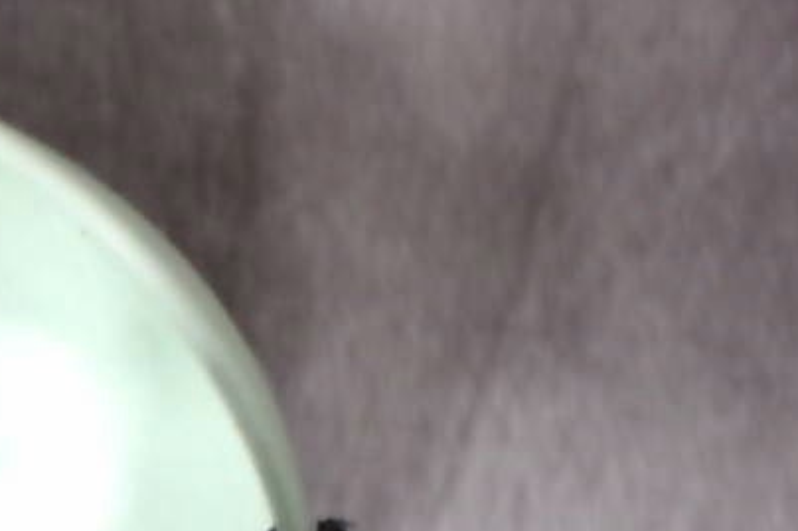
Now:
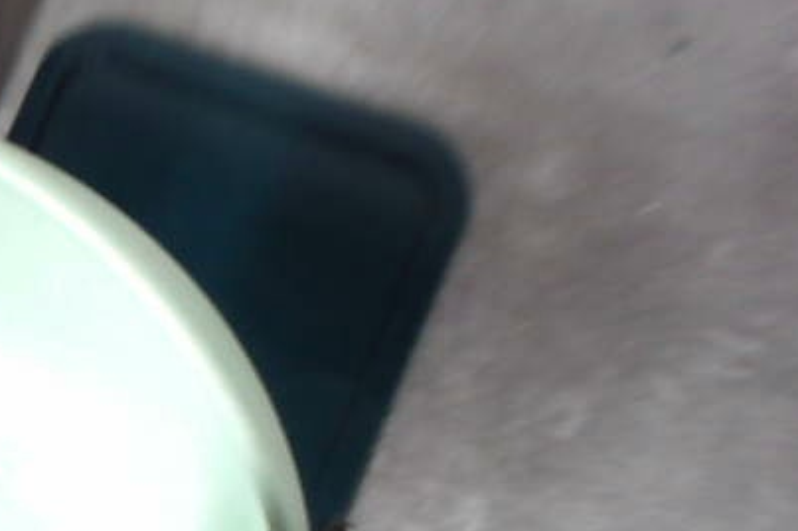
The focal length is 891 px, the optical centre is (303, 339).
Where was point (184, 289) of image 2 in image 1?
moved
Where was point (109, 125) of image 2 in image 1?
out of view
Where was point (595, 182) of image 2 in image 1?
out of view
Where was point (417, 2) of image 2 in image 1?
out of view
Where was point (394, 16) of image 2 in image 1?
out of view
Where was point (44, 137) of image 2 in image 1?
out of view
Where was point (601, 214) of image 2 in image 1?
out of view
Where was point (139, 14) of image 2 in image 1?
out of view
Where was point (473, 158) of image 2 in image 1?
out of view
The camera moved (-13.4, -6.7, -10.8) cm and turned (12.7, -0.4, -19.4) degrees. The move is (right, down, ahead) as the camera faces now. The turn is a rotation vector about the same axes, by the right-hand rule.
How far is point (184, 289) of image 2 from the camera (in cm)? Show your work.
Same point in image 1: it moved, so can't triangulate
Depth ≈ 10.1 cm
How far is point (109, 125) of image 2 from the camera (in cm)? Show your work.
Same point in image 1: out of view, so can't triangulate
Depth ≈ 31.4 cm
